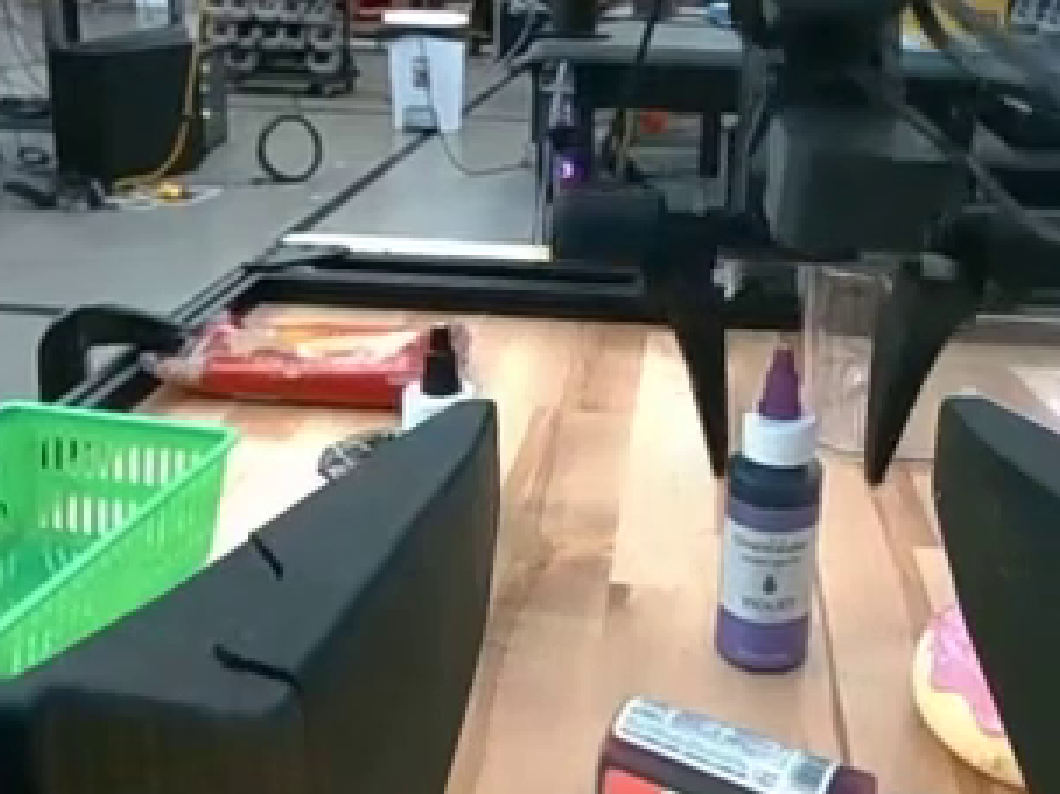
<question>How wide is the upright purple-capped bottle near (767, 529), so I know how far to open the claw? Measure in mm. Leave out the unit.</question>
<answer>32</answer>
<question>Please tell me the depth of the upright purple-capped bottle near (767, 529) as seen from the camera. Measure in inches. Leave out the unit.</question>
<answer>15.7</answer>
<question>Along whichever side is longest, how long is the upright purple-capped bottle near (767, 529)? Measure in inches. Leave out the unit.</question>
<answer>4.8</answer>
